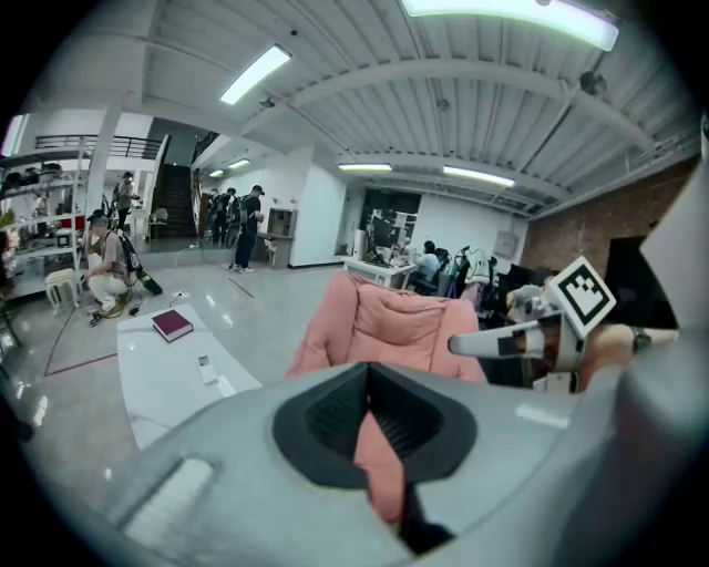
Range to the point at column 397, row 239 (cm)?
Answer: 305.0 centimeters
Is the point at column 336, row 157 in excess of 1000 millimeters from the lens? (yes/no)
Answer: yes
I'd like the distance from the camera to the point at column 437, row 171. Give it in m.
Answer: 3.147 meters
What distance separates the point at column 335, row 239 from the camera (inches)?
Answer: 177.2 inches
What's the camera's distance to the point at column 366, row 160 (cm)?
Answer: 318.7 centimeters
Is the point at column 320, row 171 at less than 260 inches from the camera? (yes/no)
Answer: yes
